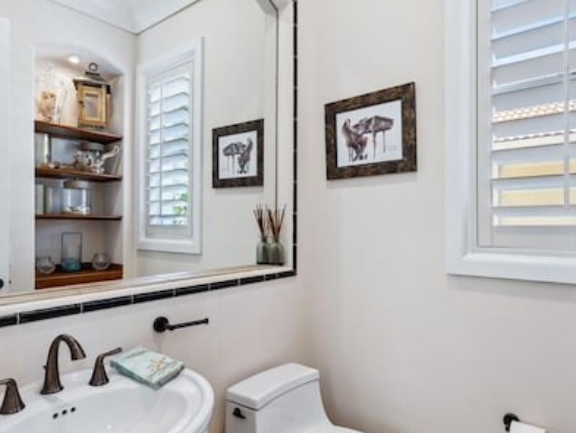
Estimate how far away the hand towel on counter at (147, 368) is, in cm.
111.6
